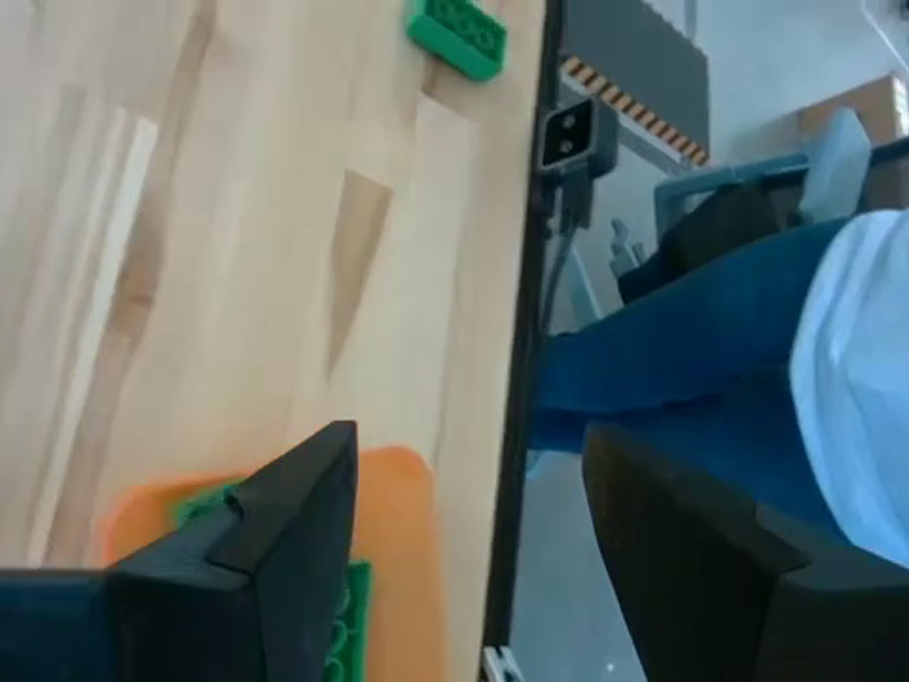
For the TCP to reach the orange tray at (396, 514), what translation is needed in the TCP frame? Reply in plain English.
Using the gripper's own axes, the move from the fingertips to the orange tray is 0.023 metres to the left, 0.107 metres down and 0.134 metres forward.
how far forward must the claw go to be level with the green block at (455, 31)
Reply in plain English.
Depth-wise, along the approach, the green block at (455, 31) lies in front of the fingers by 0.310 metres.
In the end effector frame, what up/down move lines me up with the green block at (455, 31)? Reply in plain English.
Measured in the wrist cam image, the green block at (455, 31)'s vertical distance from the end effector's aim line is 0.108 metres up.
